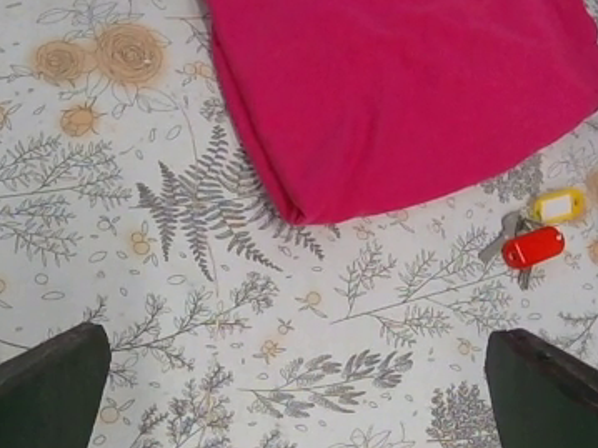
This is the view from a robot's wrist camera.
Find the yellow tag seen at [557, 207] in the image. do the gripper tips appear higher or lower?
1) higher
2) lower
2
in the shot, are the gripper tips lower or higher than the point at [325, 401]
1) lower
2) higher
2
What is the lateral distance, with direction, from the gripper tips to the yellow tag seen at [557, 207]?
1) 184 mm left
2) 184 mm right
2
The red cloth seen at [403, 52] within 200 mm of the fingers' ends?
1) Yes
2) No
2
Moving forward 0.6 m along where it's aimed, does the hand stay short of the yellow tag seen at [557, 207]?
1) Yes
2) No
2
